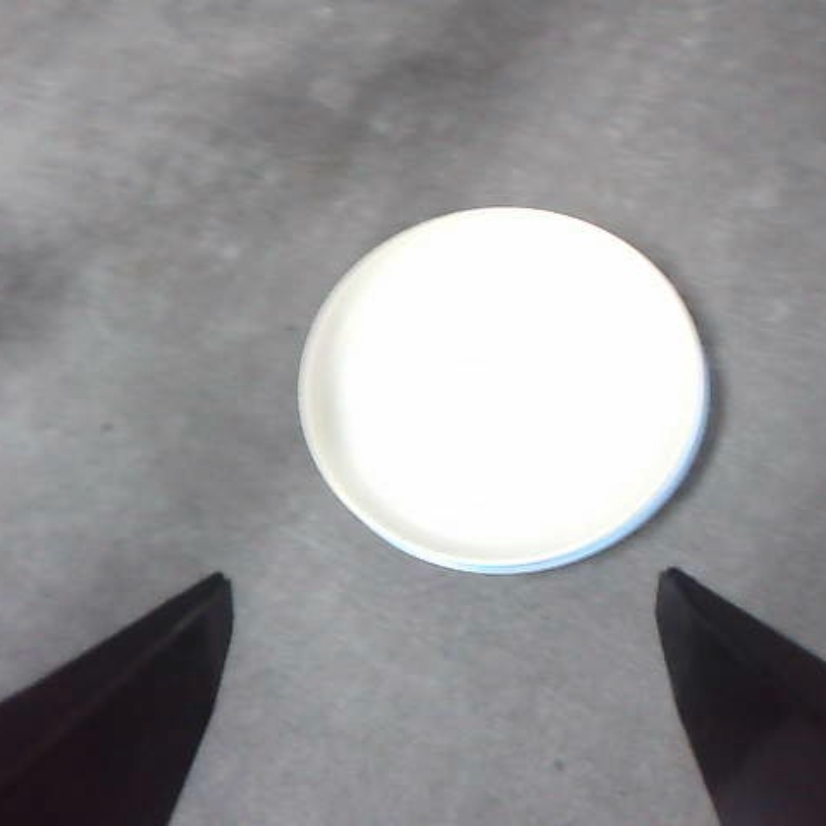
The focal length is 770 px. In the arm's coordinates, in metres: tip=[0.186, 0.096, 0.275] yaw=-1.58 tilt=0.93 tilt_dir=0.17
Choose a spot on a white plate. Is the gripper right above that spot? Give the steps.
White plate: pixel (503, 388)
Going straight down, the gripper lands at: (574, 776)
Error right in the image ≈ -0.023 m
Error up in the image ≈ 0.191 m
Image right, in the arm's axes = (cos(yaw), sin(yaw)) = (cos(-1.58), sin(-1.58)) = (-0.009, -1.000)
Image up, in the arm's axes = (-sin(yaw), cos(yaw)) = (1.000, -0.009)
Move = error right × image right + error up × image up = -0.023 × (-0.009, -1.000) + 0.191 × (1.000, -0.009) = (0.191, 0.021) m
Target = tip + move = (0.186, 0.096) + (0.191, 0.021) = (0.377, 0.117) m
Length of the move = √(0.191² + 0.021²) = 0.192 m
Lined up (within 0.02 m)? 0.192 ≥ 0.02, so no
